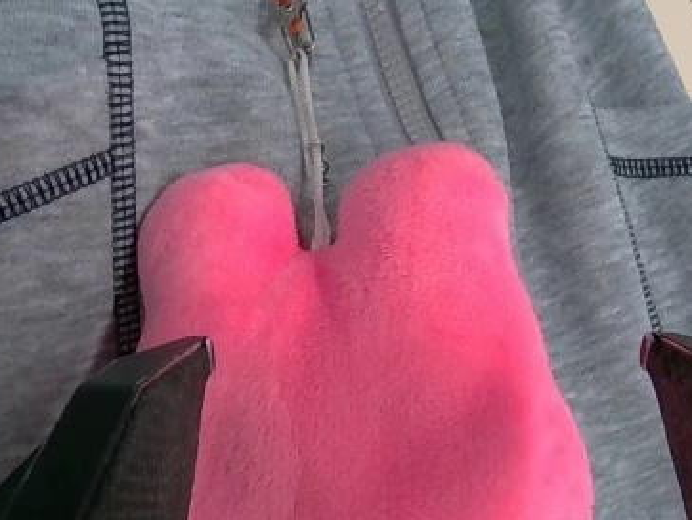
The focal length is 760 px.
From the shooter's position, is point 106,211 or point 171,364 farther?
point 106,211

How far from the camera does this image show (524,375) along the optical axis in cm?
11.1

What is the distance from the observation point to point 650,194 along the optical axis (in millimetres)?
184

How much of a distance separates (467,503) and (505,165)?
9.4 centimetres

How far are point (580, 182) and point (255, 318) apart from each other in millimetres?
91

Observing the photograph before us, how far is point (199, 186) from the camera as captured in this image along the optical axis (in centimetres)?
13.6

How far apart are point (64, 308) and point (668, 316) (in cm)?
13.1

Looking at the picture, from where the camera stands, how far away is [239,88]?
0.160 metres

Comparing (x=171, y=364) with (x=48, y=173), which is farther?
(x=48, y=173)

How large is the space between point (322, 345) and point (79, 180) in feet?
0.182

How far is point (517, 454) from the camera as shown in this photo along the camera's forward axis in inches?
4.04

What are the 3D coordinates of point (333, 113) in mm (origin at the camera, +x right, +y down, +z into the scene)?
(-3, -33, 172)

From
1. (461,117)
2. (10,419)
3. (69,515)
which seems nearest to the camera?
(69,515)

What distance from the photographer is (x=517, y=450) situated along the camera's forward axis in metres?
0.103

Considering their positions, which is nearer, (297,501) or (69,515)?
(69,515)

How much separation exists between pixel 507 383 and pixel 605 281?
0.223 feet

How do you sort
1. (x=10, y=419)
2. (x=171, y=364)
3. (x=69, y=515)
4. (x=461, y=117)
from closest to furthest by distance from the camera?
1. (x=69, y=515)
2. (x=171, y=364)
3. (x=10, y=419)
4. (x=461, y=117)

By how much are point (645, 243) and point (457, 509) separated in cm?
10.5

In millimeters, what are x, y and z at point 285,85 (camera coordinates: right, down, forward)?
(-13, -39, 170)

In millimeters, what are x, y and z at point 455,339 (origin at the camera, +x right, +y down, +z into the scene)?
(16, 12, 112)

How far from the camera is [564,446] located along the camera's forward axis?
0.109 meters

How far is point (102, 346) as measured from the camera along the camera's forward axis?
0.431ft

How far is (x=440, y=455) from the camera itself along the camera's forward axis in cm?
10.4
